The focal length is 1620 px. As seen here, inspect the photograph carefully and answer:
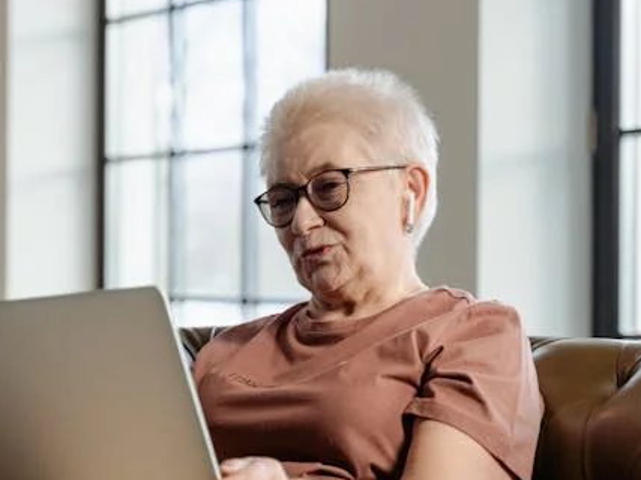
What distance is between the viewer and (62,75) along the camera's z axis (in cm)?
634

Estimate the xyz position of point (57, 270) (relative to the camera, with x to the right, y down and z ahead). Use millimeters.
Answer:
(-1024, 120, 6325)

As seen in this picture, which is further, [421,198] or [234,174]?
[234,174]

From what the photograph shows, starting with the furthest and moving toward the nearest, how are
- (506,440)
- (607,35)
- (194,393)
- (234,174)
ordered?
1. (234,174)
2. (607,35)
3. (506,440)
4. (194,393)

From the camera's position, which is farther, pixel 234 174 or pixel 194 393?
pixel 234 174

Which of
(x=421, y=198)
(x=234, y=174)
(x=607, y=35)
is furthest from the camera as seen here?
(x=234, y=174)

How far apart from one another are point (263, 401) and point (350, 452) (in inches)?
5.9

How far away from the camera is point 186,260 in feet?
19.2

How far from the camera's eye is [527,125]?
162 inches

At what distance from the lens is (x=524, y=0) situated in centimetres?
414

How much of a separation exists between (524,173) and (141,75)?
2.39 metres

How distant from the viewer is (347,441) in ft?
5.89

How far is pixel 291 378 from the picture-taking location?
193 centimetres

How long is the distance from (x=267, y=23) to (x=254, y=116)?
31 centimetres

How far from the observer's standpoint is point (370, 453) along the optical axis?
1.79 meters

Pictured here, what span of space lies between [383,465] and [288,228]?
0.36m

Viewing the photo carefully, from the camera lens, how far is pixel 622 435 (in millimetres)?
1796

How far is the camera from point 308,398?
72.7 inches

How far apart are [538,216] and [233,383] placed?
7.46 feet

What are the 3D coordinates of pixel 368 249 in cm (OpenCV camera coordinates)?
(6, 1, 198)

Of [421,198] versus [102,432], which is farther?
[421,198]

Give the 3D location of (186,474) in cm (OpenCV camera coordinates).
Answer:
(-12, 21, 146)

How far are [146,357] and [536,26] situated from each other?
287 cm
